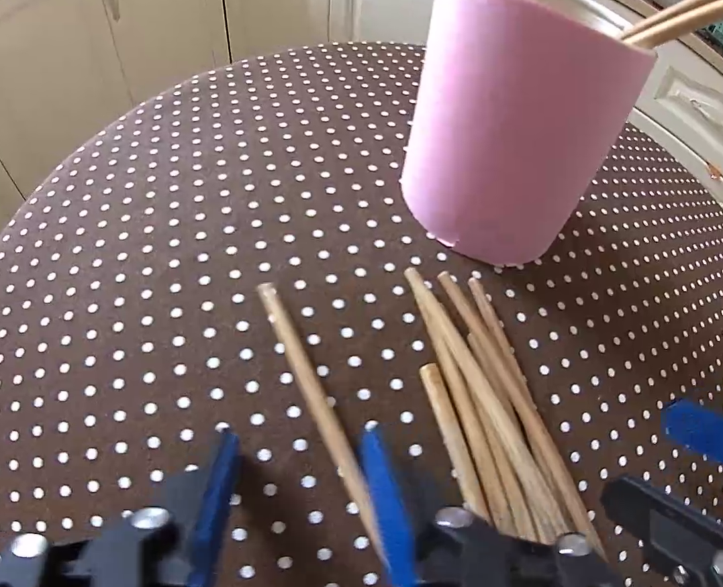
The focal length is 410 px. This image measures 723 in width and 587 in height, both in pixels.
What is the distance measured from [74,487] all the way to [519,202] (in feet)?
0.659

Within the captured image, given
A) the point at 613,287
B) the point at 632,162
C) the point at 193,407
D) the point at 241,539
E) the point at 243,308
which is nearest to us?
the point at 241,539

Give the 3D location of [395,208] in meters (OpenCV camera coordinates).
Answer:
(0.017, -0.041, 0.200)

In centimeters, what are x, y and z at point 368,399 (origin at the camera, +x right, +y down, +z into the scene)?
(0.3, 3.9, 14.9)

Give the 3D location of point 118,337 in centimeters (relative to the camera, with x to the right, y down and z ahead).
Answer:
(-9.9, 1.6, 14.8)

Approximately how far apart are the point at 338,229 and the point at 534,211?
8.8cm

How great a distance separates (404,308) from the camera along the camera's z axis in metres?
0.171

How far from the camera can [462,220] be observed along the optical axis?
170mm

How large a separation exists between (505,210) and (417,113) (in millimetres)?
54

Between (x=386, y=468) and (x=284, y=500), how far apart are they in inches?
1.89

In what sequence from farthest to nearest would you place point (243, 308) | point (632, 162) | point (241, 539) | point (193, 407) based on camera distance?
point (632, 162), point (243, 308), point (193, 407), point (241, 539)

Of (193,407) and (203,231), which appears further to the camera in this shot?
(203,231)

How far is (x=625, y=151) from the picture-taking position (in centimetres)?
27.5

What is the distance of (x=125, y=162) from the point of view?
200 millimetres

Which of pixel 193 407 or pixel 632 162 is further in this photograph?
pixel 632 162

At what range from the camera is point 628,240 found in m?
0.216

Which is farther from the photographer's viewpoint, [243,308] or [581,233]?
[581,233]

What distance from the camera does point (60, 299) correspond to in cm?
15.2

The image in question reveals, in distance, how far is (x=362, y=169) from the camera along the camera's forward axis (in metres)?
0.212

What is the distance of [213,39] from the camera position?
1125 millimetres

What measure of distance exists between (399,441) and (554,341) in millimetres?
86

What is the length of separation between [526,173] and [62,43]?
1127 mm

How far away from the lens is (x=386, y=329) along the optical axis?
0.165m
